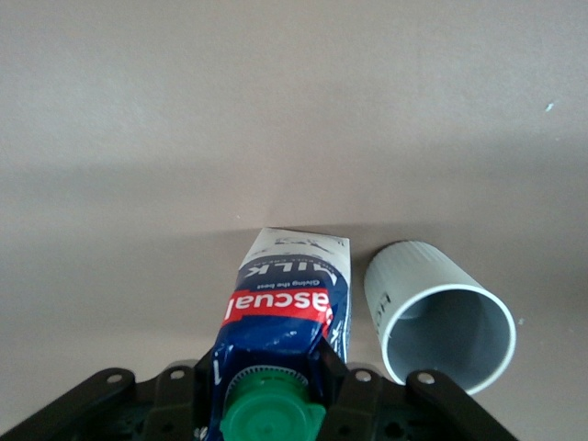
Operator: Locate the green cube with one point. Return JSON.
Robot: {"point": null}
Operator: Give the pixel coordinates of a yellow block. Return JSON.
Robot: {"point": null}
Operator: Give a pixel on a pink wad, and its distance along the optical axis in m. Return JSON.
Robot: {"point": null, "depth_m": null}
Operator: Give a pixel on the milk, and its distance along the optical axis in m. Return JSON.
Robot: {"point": [286, 316], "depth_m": 0.138}
